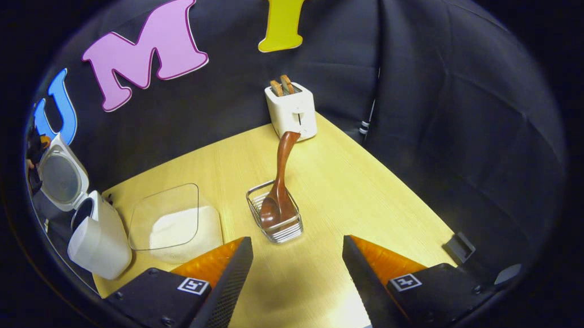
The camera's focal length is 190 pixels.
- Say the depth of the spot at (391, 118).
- about 60.7 centimeters
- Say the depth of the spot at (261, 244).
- about 33.1 centimeters
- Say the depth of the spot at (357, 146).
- about 51.4 centimeters
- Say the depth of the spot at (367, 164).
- about 44.9 centimeters
